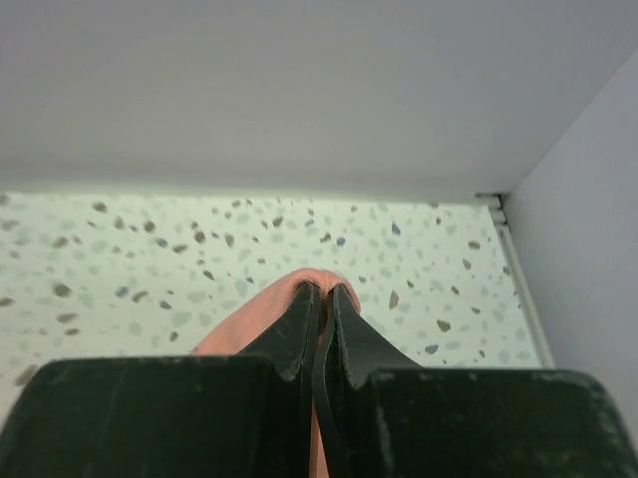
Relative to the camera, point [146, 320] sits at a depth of 47.2 centimetres.
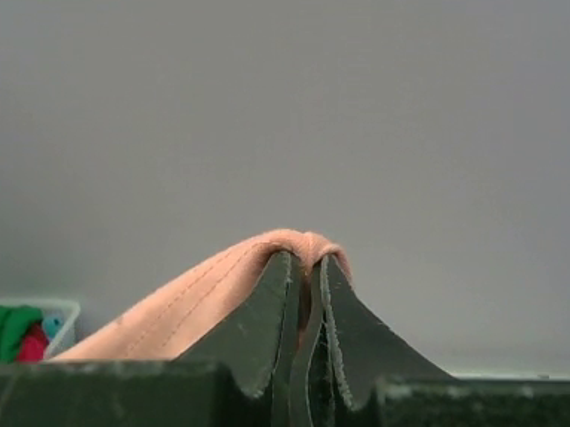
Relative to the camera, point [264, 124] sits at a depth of 80.9 centimetres.
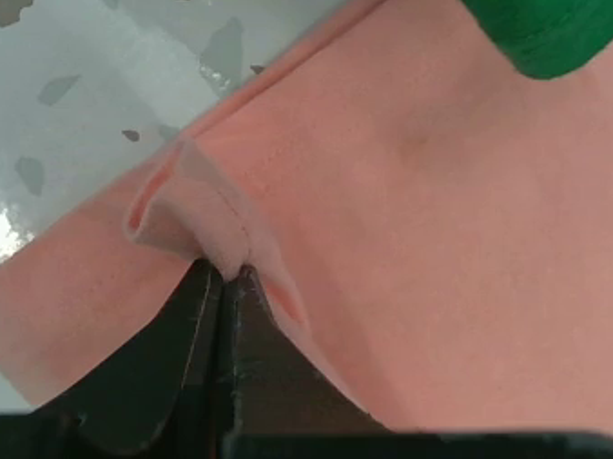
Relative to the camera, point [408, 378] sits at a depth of 21.9 centimetres.
